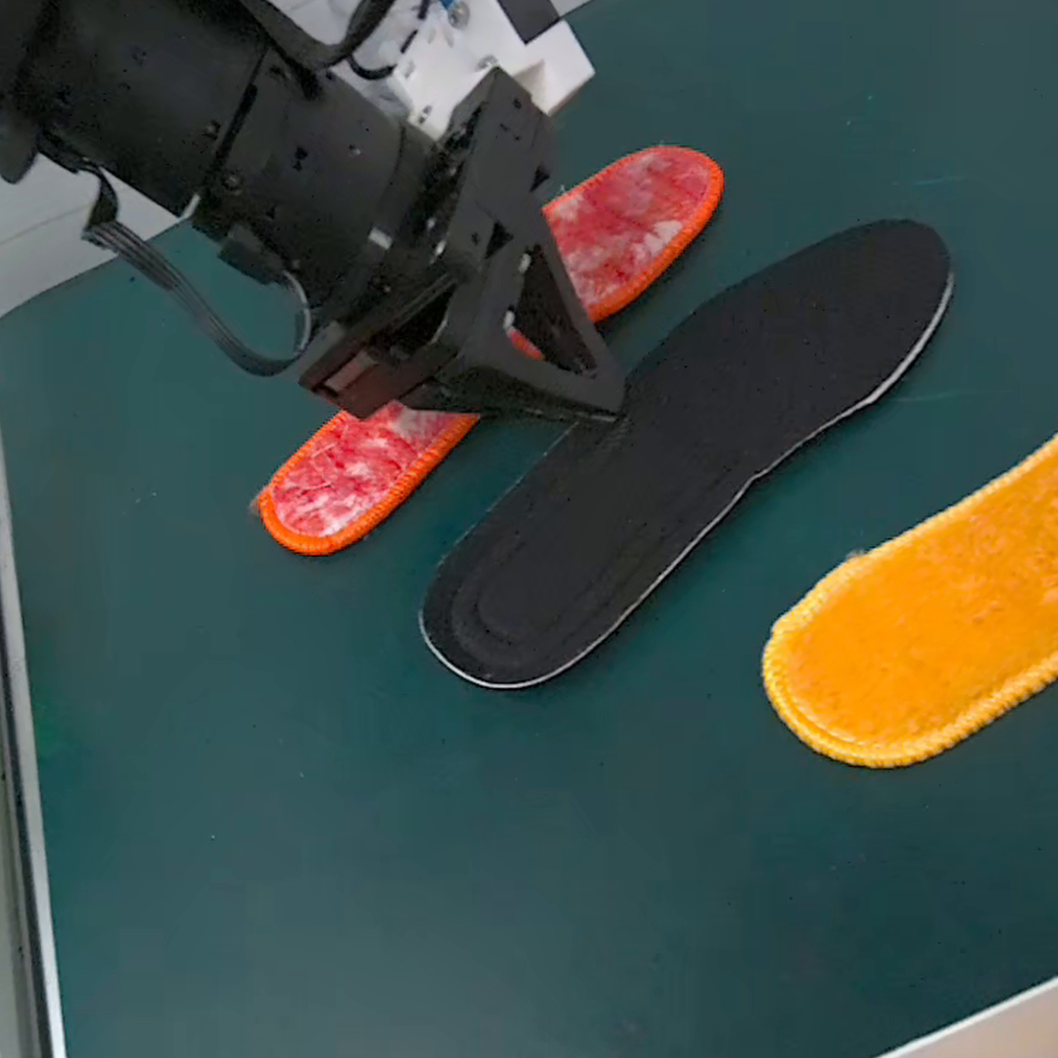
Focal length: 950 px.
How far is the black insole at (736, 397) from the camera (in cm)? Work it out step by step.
Physical size ≈ 25.2 cm
Opposite edges: (441, 658), (929, 228)
Size in the image = √((929 − 441)² + (658 − 228)²) = 650 px
Depth = focal length × physical size ÷ size in the image = 950 × 25.2 ÷ 650 = 36.8 cm
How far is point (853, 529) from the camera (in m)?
0.313
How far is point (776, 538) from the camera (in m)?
0.319
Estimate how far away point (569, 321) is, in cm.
29.6
